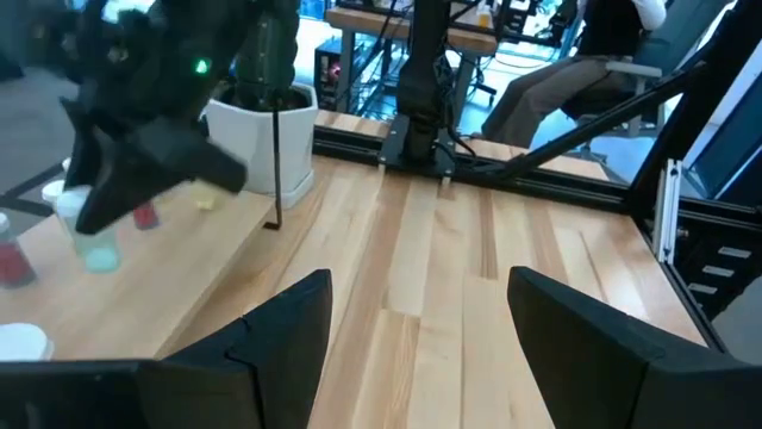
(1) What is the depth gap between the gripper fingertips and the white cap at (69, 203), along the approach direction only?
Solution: It's 0.141 metres.
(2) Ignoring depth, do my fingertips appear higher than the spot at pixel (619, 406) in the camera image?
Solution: Yes.
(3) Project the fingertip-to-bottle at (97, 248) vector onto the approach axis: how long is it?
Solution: Approx. 0.158 metres.
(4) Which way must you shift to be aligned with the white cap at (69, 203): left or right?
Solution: Pretty sure it's left.
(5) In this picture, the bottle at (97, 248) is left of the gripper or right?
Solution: The bottle at (97, 248)? left.
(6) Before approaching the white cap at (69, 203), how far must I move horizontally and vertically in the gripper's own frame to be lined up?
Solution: Move 0.217 metres to the left and 0.021 metres down.
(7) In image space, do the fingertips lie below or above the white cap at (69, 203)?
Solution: The fingertips appear below the white cap at (69, 203) in the image.
